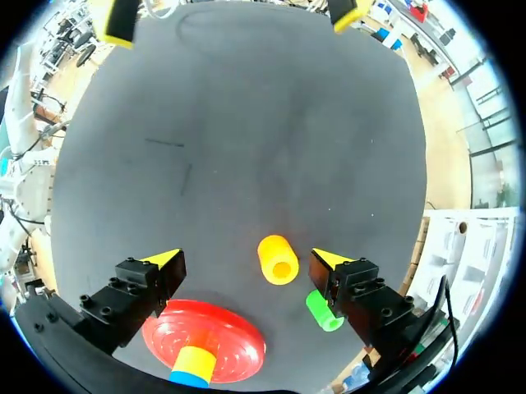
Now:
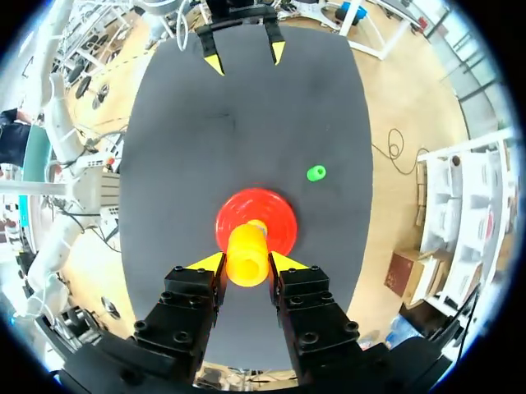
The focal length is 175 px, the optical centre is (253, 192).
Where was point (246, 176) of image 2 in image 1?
[190, 280]
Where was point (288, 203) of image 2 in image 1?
[256, 333]
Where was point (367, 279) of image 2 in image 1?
hidden
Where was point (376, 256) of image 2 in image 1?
hidden
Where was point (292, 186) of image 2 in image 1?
[271, 313]
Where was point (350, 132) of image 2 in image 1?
[400, 226]
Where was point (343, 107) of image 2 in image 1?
[402, 175]
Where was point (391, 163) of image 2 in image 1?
hidden
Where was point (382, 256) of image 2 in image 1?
hidden
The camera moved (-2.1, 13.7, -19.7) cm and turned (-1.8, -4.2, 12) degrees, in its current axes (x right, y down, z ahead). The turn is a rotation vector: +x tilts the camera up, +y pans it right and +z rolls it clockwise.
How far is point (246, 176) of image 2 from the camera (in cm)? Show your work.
Match in image 1: (190, 280)
Lens distortion: too large to triangulate
Depth ≈ 37.0 cm
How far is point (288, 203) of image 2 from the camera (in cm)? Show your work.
Match in image 1: (256, 333)
Lens distortion: too large to triangulate
Depth ≈ 35.8 cm
